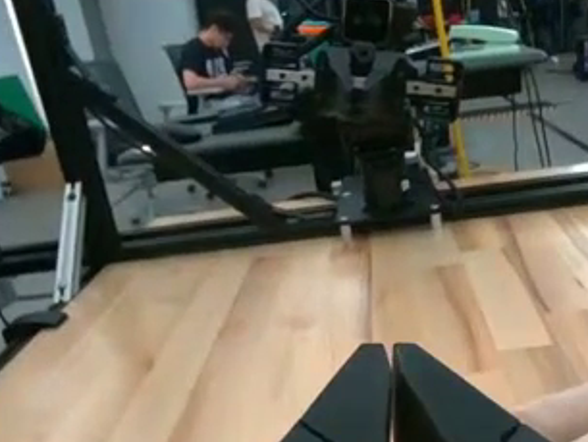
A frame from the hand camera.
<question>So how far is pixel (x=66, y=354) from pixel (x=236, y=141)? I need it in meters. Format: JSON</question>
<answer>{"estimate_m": 0.684}</answer>
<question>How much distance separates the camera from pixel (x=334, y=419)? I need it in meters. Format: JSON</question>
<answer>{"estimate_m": 0.074}</answer>
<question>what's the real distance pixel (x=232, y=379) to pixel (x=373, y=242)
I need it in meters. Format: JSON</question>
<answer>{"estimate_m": 0.303}</answer>
